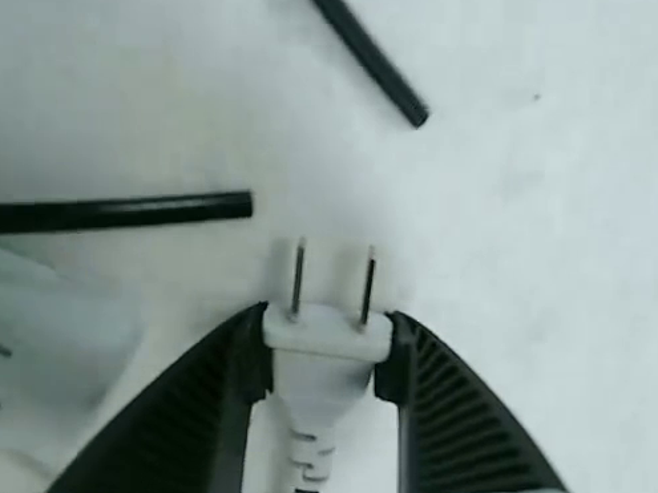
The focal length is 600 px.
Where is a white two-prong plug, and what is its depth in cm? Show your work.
Pixel: (327, 350)
Edges: (263, 335), (367, 386)
Size in the image = √((367 - 263)² + (386 - 335)²) = 116 px
Actual size ≈ 2.5 cm
Distance = focal length · actual size / size in the image = 600 · 2.5 / 116 = 12.9 cm
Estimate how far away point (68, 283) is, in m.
0.130
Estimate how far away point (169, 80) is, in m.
0.115
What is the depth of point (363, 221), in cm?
12.6
